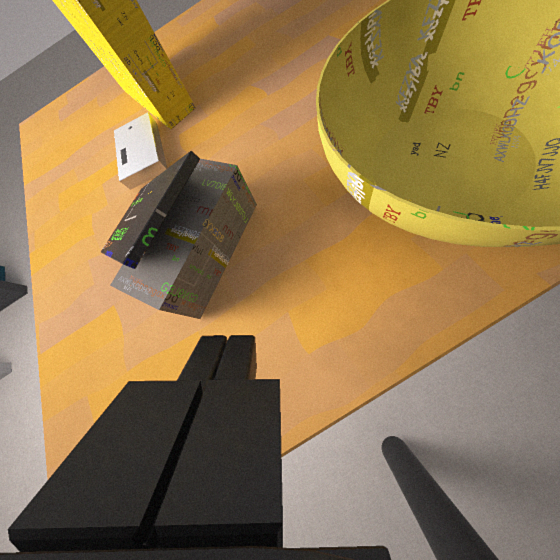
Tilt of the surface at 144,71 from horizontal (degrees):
90
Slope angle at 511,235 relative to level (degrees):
87
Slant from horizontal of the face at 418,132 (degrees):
0
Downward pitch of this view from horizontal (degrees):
68
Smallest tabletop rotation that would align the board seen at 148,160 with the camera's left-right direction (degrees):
69
